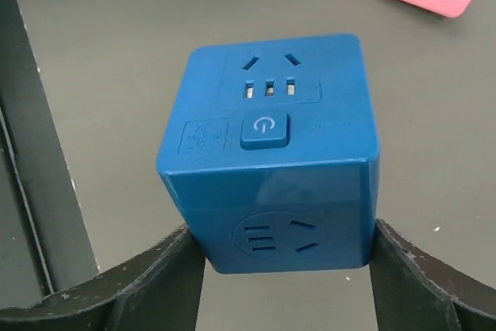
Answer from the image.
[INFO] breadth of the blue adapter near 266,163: 5.7 centimeters
